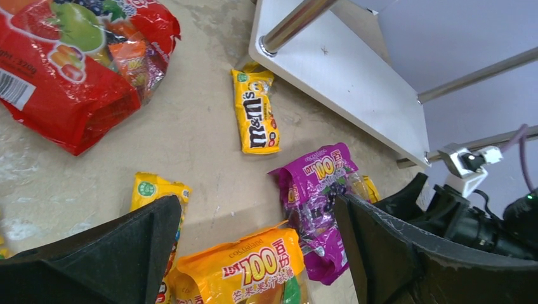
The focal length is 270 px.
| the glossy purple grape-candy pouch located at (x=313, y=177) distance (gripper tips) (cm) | 22.1 |
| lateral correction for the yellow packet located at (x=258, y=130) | left |
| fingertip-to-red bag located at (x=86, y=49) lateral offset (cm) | 14.4 to the left |
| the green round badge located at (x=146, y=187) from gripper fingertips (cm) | 15.4 |
